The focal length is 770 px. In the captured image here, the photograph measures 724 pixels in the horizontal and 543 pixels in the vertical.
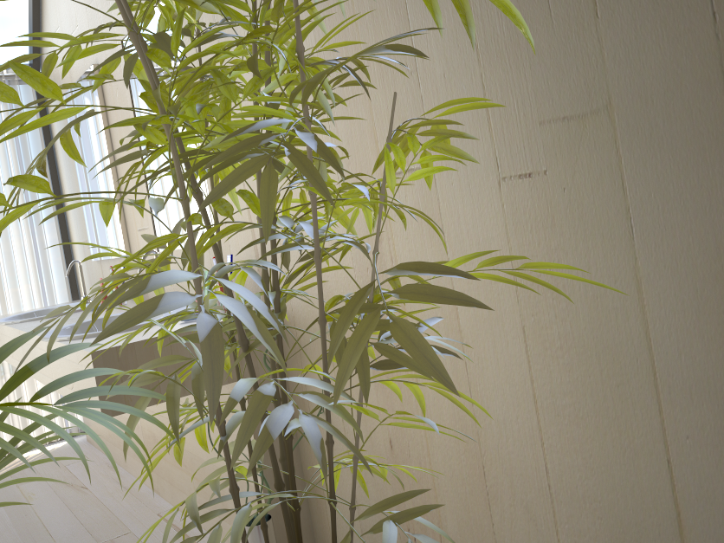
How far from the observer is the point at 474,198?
4.70ft

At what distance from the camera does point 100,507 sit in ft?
10.4

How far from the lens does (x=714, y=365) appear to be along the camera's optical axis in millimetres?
1085

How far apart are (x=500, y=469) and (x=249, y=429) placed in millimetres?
836

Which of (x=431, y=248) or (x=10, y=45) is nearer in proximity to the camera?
(x=10, y=45)

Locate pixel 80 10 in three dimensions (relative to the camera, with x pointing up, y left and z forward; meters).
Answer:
(1.20, 1.30, 3.44)

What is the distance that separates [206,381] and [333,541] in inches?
20.3

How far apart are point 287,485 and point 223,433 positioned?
0.72 ft

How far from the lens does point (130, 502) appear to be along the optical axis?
3.16m

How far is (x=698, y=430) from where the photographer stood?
1.13m

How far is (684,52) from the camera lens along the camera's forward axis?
102 centimetres

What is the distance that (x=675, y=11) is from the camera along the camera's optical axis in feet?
3.35

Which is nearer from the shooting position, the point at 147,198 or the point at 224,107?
the point at 224,107

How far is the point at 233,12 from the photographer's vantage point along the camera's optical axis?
986mm

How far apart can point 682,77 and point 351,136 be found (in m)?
0.85

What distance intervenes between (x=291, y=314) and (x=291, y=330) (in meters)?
0.05

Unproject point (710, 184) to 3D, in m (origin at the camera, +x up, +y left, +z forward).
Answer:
(0.12, -0.47, 1.03)

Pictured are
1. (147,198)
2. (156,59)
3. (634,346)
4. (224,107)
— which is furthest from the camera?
(147,198)

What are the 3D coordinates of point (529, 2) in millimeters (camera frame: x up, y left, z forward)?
(439, -273, 1227)

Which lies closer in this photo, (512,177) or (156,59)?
(156,59)

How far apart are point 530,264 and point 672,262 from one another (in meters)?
0.31

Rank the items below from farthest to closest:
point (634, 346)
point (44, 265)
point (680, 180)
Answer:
1. point (44, 265)
2. point (634, 346)
3. point (680, 180)

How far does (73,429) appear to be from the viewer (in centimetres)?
434
